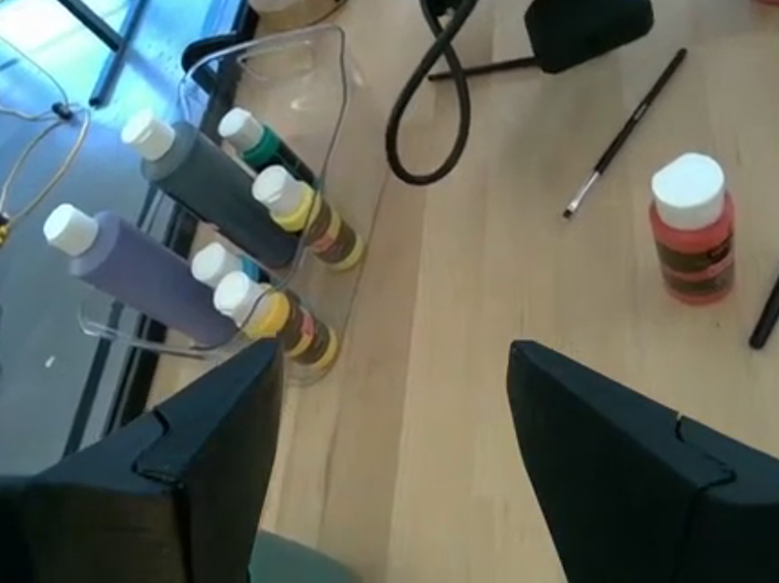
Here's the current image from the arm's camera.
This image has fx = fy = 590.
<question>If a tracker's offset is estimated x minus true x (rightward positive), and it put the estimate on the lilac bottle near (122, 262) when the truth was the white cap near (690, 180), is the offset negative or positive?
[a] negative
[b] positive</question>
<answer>[a]</answer>
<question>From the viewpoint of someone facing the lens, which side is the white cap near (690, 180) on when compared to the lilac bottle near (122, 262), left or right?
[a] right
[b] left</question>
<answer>[b]</answer>
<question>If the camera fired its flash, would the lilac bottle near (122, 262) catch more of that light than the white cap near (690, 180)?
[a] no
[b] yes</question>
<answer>[a]</answer>
